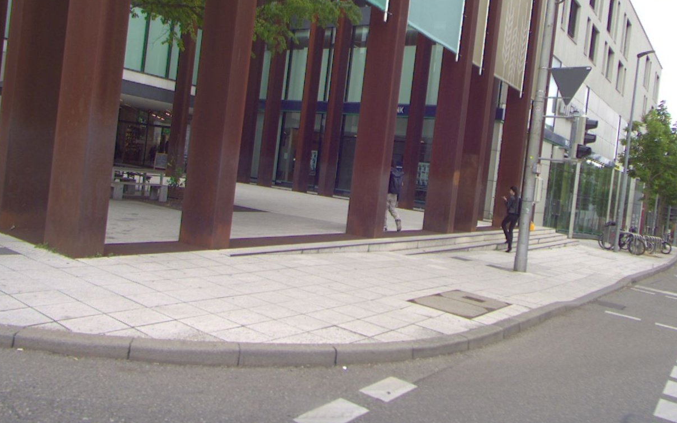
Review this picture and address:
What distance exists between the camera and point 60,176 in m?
6.78

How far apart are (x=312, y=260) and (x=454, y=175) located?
22.9ft

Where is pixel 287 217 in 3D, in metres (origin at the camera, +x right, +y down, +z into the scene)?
(-1.34, 0.13, 14.81)

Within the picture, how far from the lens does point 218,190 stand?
812 cm

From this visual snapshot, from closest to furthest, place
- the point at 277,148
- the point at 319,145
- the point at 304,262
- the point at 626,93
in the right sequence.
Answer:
the point at 304,262
the point at 319,145
the point at 277,148
the point at 626,93

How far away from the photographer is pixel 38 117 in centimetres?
790

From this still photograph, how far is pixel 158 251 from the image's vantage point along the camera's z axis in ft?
24.8

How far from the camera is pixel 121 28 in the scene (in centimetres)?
654

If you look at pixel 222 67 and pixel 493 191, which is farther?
pixel 493 191

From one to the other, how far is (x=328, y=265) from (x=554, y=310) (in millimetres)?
3248

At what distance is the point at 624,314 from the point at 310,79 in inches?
798

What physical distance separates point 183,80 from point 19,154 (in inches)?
737

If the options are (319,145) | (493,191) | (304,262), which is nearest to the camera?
(304,262)

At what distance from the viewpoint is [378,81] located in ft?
38.3

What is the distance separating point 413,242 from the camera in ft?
40.0

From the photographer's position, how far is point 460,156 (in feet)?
48.0

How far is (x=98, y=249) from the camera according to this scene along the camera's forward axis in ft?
22.1

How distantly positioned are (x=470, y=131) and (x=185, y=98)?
586 inches

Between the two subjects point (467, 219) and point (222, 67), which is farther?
point (467, 219)

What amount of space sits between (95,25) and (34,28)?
1898 millimetres

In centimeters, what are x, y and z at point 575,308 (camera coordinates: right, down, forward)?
(362, 142, 835)

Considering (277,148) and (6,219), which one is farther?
(277,148)

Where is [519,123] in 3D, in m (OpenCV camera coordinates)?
(6.26, -2.92, 18.68)
